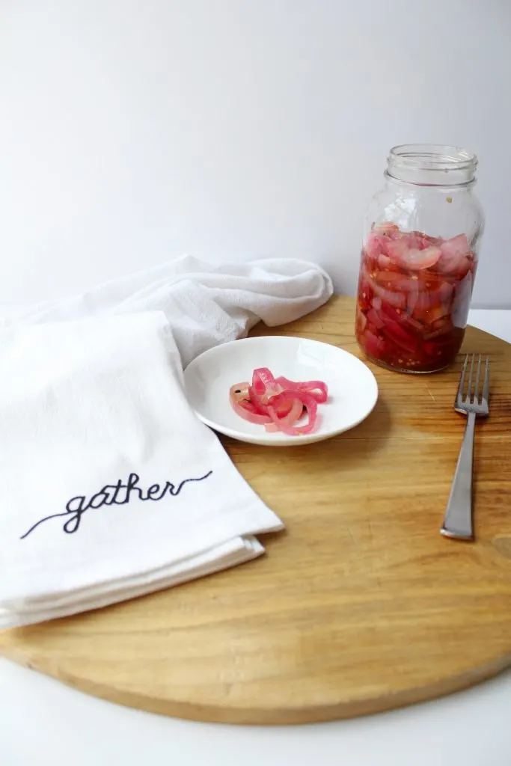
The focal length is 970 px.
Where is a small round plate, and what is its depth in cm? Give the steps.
Pixel: (290, 366)
Opposite edges: (185, 383), (376, 387)
Size in the image = sqrt((376 - 185)^2 + (387 - 383)^2) = 191 px
Real size ≈ 14.4 cm
Depth = focal length * real size / size in the image = 970 * 14.4 / 191 = 73.1 cm
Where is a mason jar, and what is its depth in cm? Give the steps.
Pixel: (420, 259)
Opposite edges: (403, 371), (435, 146)
Size in the image = sqrt((435 - 403)^2 + (371 - 146)^2) = 227 px
Real size ≈ 17.2 cm
Depth = focal length * real size / size in the image = 970 * 17.2 / 227 = 73.5 cm
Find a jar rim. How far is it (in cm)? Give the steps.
Pixel: (432, 163)
Opposite edges: (387, 161), (476, 165)
Size in the image = sqrt((476 - 387)^2 + (165 - 161)^2) = 89 px
Real size ≈ 6.7 cm
Depth = focal length * real size / size in the image = 970 * 6.7 / 89 = 73.0 cm
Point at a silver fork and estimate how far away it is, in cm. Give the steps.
Pixel: (466, 456)
Opposite edges: (455, 538), (479, 354)
Size in the image = sqrt((479 - 455)^2 + (538 - 354)^2) = 186 px
Real size ≈ 12.0 cm
Depth = focal length * real size / size in the image = 970 * 12.0 / 186 = 62.6 cm
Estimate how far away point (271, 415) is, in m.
0.673
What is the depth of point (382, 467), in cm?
64.6
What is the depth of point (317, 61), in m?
0.796
